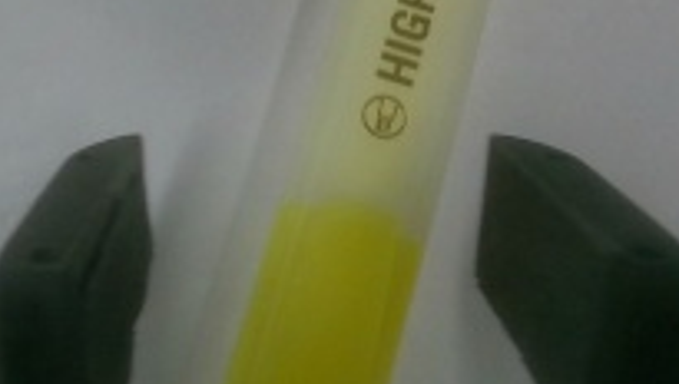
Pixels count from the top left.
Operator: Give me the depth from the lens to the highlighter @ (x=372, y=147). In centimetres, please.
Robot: Roughly 11.8 centimetres from the viewpoint.
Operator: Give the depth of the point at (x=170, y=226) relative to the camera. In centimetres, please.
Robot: Maybe 12.3 centimetres.
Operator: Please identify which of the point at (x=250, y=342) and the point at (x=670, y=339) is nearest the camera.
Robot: That would be the point at (x=670, y=339).
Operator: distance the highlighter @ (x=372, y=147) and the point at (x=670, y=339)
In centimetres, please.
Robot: Around 5.3 centimetres.
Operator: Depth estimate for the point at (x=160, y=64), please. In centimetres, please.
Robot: It's roughly 12.9 centimetres from the lens.
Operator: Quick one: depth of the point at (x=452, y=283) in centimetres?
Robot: The point at (x=452, y=283) sits about 13.0 centimetres away.
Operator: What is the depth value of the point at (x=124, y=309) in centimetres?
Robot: Close to 8.2 centimetres.
